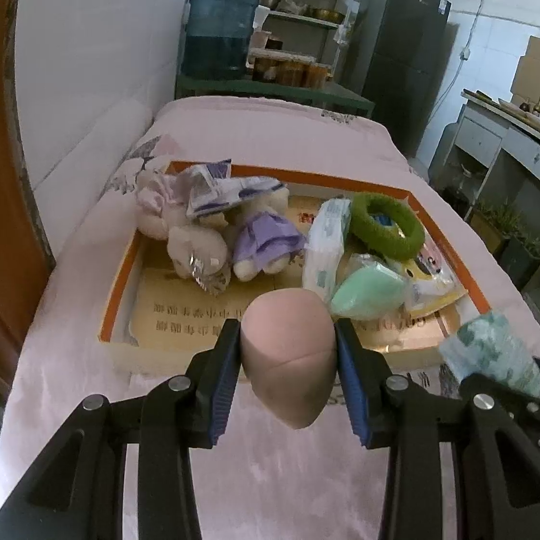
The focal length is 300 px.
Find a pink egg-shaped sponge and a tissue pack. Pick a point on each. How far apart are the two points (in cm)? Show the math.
Pink egg-shaped sponge: at (288, 357), depth ≈ 9.5 cm
Tissue pack: at (327, 246), depth ≈ 19.3 cm
Gap in the image plane ≈ 4.6 cm
Depth gap = 19.3 - 9.5 = 9.8 cm
Straight-line distance = √(gap in the image plane² + depth gap²) = √(4.6² + 9.8²) = 10.8 cm
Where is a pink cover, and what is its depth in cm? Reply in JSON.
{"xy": [66, 371], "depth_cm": 14.1}
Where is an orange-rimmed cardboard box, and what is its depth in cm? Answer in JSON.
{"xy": [119, 299], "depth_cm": 16.7}
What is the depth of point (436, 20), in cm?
156.7
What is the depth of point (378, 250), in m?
0.243
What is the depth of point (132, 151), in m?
0.403
